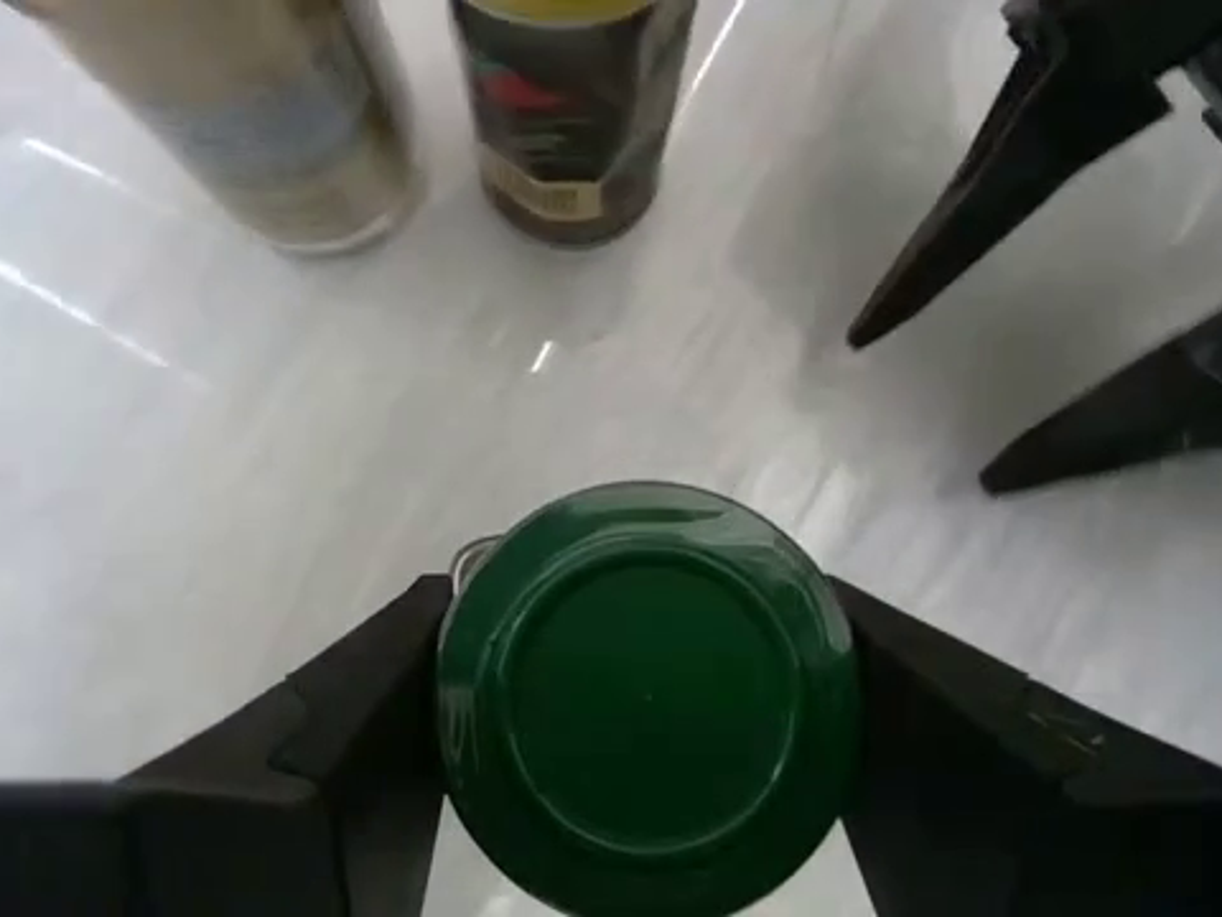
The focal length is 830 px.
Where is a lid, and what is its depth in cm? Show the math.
Position in the image: (647, 704)
Edge pixels: (438, 702), (856, 694)
Size in pixels = √((856 − 438)² + (702 − 694)²) = 418 px
Real size ≈ 4.1 cm
Depth = focal length × real size / size in pixels = 830 × 4.1 / 418 = 8.1 cm
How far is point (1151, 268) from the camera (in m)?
0.222
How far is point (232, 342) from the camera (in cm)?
22.3
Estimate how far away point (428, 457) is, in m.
0.218
